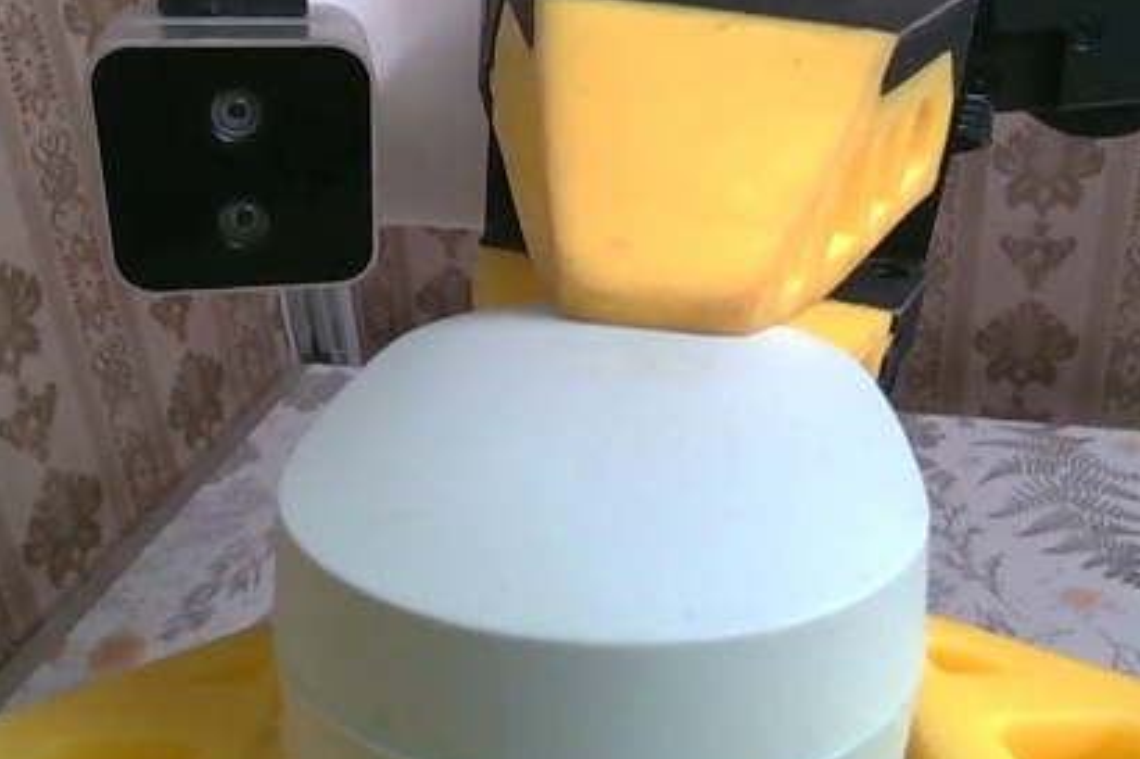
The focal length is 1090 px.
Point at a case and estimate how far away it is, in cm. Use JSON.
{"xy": [596, 621], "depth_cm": 5.2}
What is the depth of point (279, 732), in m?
0.069
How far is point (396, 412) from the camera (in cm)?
6.8
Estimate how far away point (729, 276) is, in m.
0.086
